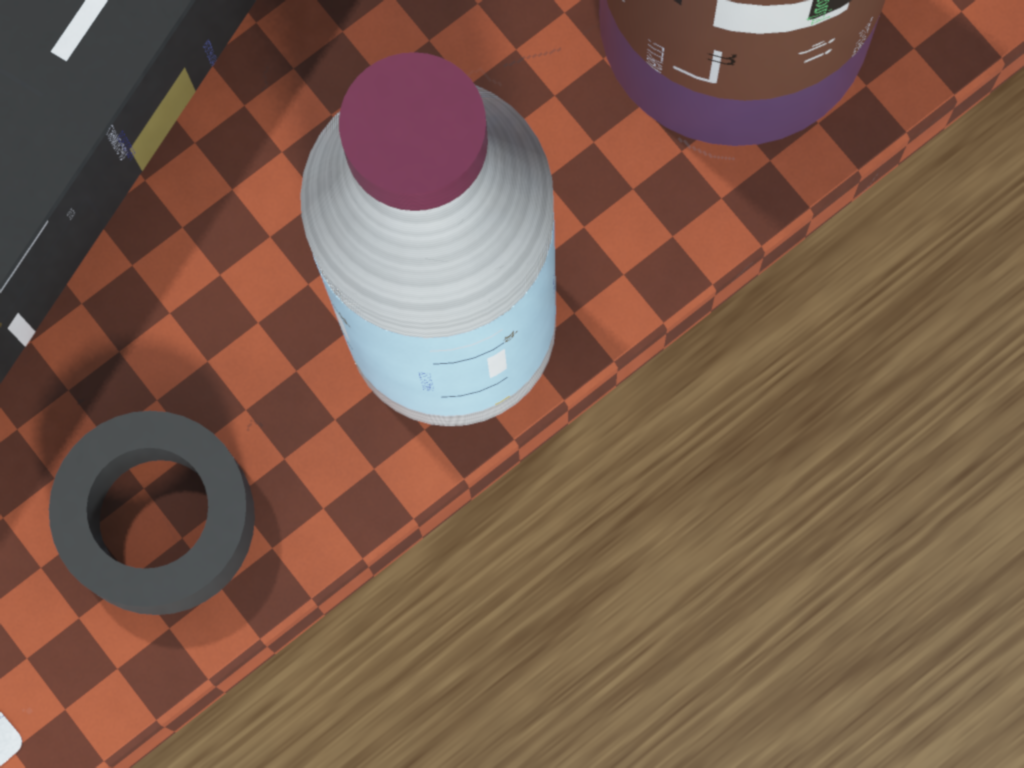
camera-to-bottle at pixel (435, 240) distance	53.7 centimeters
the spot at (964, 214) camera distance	144.2 centimeters
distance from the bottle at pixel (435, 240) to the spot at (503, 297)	3.2 centimeters
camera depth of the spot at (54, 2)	66.0 centimeters
